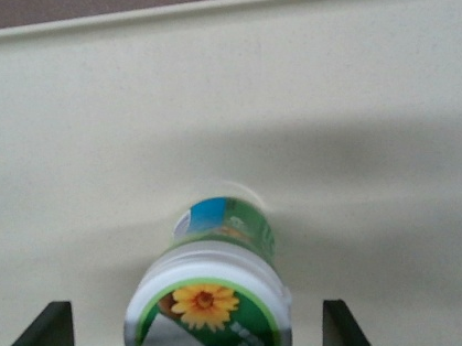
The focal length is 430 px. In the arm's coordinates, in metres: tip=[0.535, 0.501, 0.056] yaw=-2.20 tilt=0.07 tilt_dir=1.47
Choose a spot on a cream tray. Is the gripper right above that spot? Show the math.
Cream tray: pixel (420, 114)
Spot straight below the gripper: (200, 304)
Gap right in the image ~ 0.099 m
Gap up in the image ~ 0.065 m
Image right, in the arm's axes = (cos(yaw), sin(yaw)) = (cos(-2.20), sin(-2.20)) = (-0.589, -0.808)
Image up, in the arm's axes = (-sin(yaw), cos(yaw)) = (0.808, -0.589)
Move = gap right * image right + gap up * image up = 0.099 * (-0.589, -0.808) + 0.065 * (0.808, -0.589) = (-0.006, -0.118) m
Target = tip + move = (0.535, 0.501) + (-0.006, -0.118) = (0.529, 0.383) m
Length of the move = sqrt((-0.006)**2 + (-0.118)**2) = 0.118 m
Lined up (within 0.02 m)? 0.118 >= 0.02, so no
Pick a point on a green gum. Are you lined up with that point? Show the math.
Green gum: pixel (208, 334)
Spot straight below the gripper: (200, 304)
Gap right in the image ~ 0.005 m
Gap up in the image ~ 0.001 m
Image right, in the arm's axes = (cos(yaw), sin(yaw)) = (cos(-2.20), sin(-2.20)) = (-0.589, -0.808)
Image up, in the arm's axes = (-sin(yaw), cos(yaw)) = (0.808, -0.589)
Move = gap right * image right + gap up * image up = 0.005 * (-0.589, -0.808) + 0.001 * (0.808, -0.589) = (-0.002, -0.005) m
Target = tip + move = (0.535, 0.501) + (-0.002, -0.005) = (0.533, 0.496) m
Length of the move = sqrt((-0.002)**2 + (-0.005)**2) = 0.005 m
Lined up (within 0.02 m)? 0.005 < 0.02, so yes
